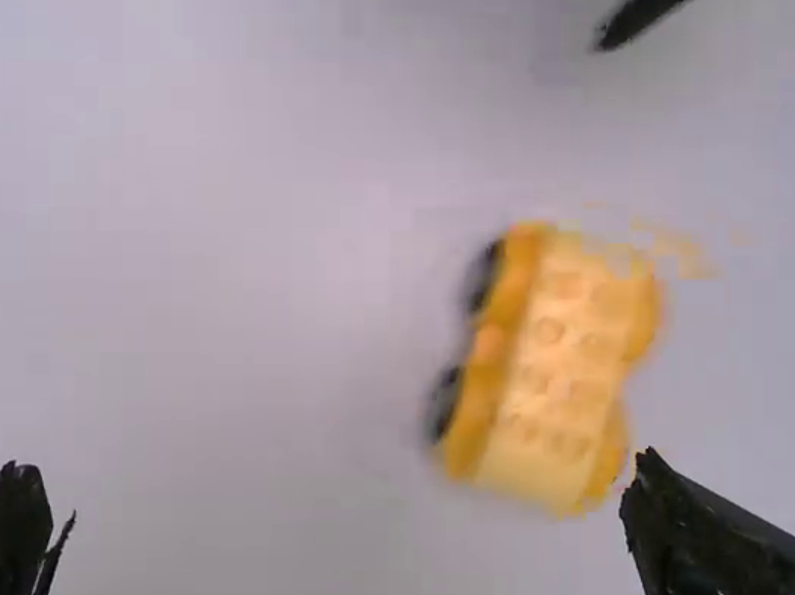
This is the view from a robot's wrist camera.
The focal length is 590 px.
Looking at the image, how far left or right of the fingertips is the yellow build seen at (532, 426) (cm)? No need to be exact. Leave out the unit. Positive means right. 6
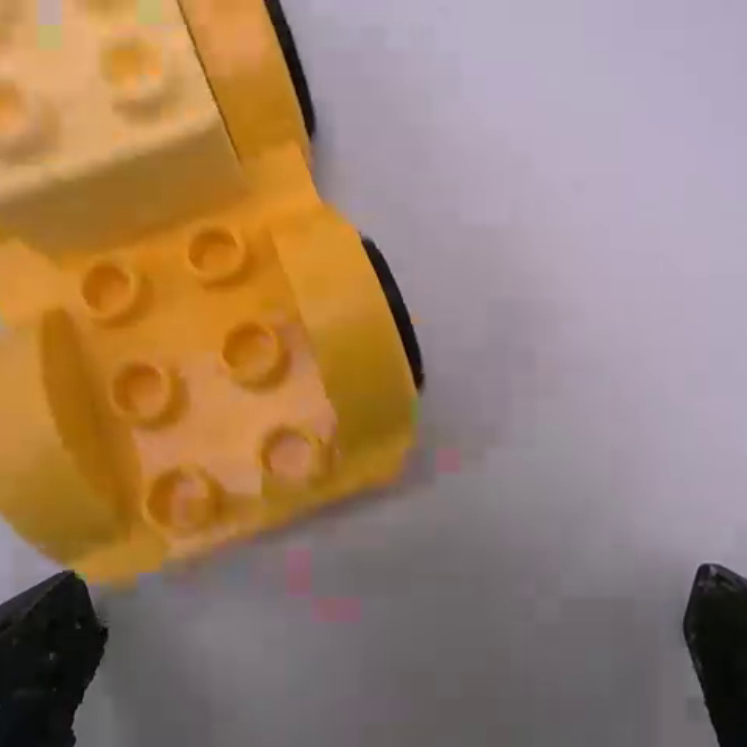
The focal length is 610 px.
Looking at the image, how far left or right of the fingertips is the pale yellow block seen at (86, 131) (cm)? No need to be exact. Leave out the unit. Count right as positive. -4
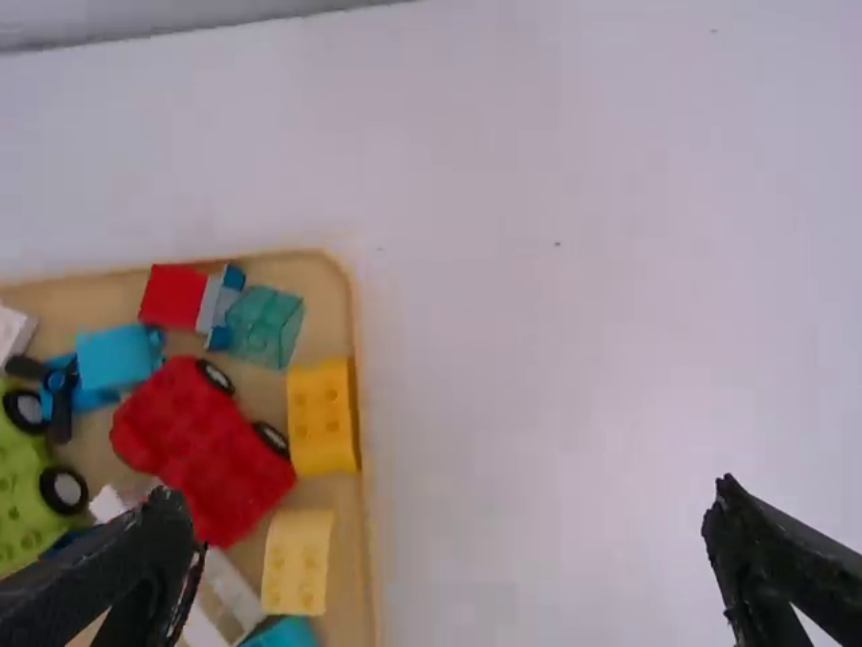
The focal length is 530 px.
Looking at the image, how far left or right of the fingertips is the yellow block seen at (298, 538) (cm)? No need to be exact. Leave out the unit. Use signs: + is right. -7
